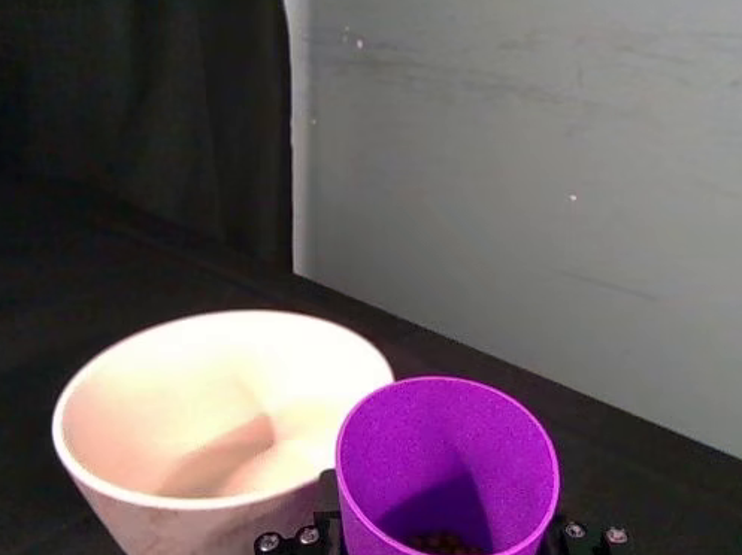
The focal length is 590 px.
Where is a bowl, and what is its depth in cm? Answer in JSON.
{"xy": [175, 505], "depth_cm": 17.6}
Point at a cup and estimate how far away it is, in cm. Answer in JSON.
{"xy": [445, 475], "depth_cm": 15.9}
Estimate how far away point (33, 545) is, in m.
0.251
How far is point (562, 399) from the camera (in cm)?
37.3
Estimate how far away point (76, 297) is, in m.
0.465
